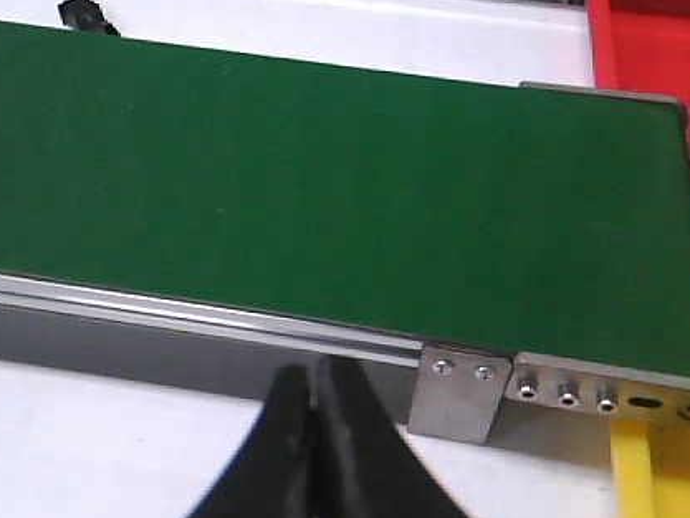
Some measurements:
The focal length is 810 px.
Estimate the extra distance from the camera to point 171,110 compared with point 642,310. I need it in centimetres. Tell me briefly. Close to 5 cm.
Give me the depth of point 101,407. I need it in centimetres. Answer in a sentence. The depth is 36 cm.
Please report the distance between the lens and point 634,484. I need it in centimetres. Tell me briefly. Depth: 32 cm.
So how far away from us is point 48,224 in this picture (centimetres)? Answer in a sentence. The camera is 33 cm from point 48,224.
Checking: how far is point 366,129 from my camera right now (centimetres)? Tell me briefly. Depth: 37 cm.
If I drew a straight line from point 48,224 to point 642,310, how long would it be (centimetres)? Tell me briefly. Roughly 24 cm.
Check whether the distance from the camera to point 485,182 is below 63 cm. yes
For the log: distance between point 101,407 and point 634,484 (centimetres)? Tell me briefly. ~22 cm
